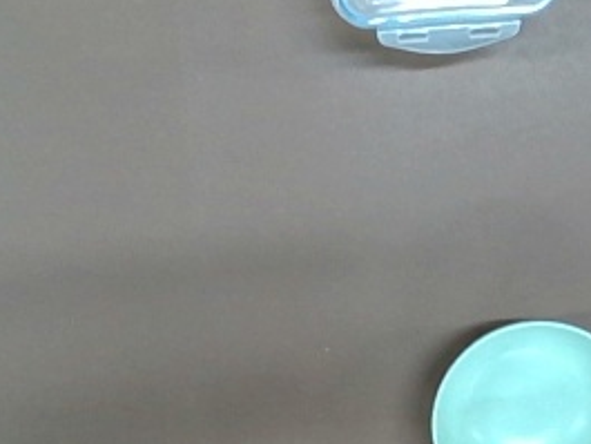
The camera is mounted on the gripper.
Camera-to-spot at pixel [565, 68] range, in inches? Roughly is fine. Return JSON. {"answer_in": 22}
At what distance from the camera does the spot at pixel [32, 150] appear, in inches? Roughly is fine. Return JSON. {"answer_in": 24}
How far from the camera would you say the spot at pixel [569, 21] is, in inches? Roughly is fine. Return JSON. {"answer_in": 22}
